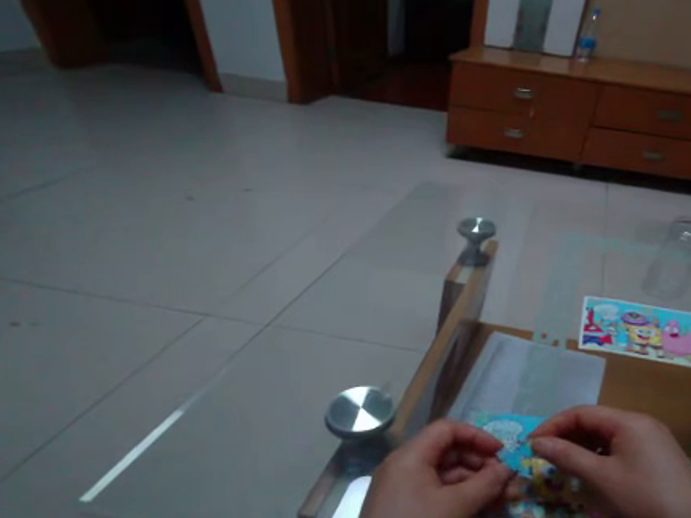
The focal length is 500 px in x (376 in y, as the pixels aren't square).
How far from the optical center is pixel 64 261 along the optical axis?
1319 mm

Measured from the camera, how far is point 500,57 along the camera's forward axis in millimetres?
1657

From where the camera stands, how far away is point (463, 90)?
156.0cm

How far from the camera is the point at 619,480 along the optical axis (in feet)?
0.76

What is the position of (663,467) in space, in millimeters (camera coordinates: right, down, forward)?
(161, 146, 223)

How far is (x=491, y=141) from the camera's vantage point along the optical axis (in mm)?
1602

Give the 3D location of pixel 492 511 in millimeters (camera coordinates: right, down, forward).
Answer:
(91, 210, 300)

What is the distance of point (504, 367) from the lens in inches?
29.79

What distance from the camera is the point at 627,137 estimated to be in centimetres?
146.8

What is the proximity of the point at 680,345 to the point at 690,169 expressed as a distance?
1447 mm

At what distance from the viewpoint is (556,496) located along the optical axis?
12.14 inches

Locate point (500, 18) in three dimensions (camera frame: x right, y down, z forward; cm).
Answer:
(52.5, -110.1, 164.1)

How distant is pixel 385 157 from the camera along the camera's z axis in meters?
1.85
